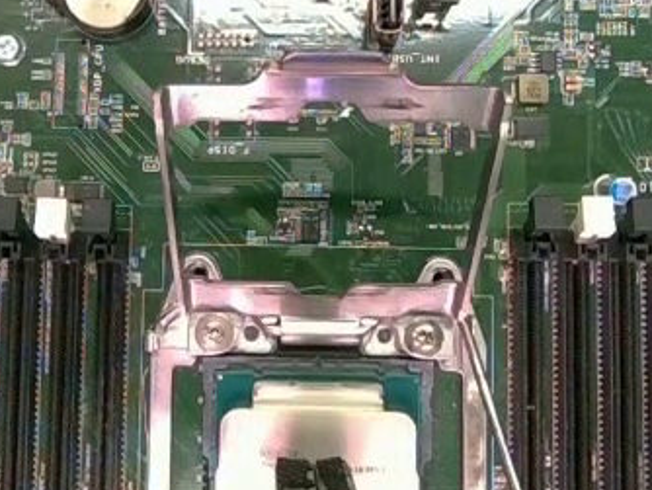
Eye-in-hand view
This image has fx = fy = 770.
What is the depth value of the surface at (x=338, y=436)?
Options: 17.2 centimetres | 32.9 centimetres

17.2 centimetres

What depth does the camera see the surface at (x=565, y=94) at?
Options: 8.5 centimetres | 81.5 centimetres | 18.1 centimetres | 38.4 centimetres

18.1 centimetres

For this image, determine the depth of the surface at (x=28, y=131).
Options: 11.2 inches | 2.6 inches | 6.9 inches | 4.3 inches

6.9 inches

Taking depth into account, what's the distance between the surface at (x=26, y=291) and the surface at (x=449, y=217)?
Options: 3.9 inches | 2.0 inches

3.9 inches

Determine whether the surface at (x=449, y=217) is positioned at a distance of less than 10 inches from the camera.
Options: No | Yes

Yes

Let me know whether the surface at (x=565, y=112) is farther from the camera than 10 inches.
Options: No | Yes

No

